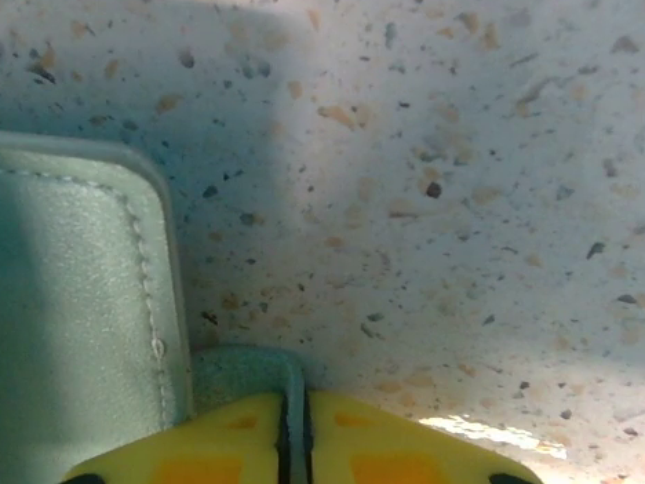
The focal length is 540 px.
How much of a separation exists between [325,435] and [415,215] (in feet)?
0.10

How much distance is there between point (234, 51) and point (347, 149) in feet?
0.06

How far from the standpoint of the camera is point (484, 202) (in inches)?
2.75

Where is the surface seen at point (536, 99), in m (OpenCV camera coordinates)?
(0.024, -0.016, 0.063)

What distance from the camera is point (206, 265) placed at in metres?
0.08

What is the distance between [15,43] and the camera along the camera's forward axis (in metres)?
0.07

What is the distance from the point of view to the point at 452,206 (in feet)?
0.23

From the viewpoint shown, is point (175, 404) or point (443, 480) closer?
point (443, 480)

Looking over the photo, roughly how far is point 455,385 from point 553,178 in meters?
0.04

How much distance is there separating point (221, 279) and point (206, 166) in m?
0.02

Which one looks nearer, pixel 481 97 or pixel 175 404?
pixel 481 97

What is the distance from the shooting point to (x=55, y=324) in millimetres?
82

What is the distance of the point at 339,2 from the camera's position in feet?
0.20

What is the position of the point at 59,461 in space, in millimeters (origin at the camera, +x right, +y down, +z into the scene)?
(-48, 40, 97)

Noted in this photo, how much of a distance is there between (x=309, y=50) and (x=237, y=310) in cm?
4.2

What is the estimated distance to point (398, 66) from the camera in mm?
63

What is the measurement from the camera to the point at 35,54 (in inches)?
2.66

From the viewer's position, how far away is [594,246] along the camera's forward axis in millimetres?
71

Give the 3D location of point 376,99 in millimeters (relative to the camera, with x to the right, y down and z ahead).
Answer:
(7, -17, 65)
